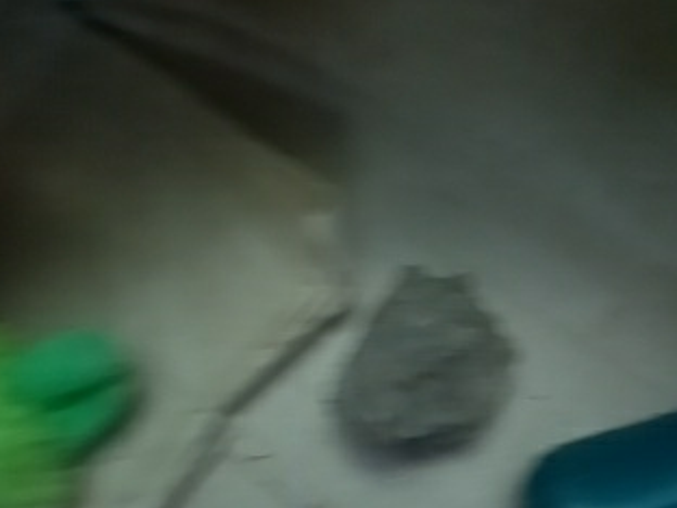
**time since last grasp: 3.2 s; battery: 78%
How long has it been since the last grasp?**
3.2 seconds

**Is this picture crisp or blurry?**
Blurry and dim

**Would you say the spot at pixel (x=291, y=350) or the rock at (x=426, y=365) is farther from the camera?**
The spot at pixel (x=291, y=350).

**What depth would a depth sensor at the camera report for the spot at pixel (x=456, y=120) in cm? Round it.**
Around 15 cm.

**What's the camera depth reading for the spot at pixel (x=68, y=320) in cm? Round it.**
Around 16 cm.

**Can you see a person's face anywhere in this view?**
No, there is no face in view.

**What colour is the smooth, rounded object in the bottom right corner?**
Dark teal blue

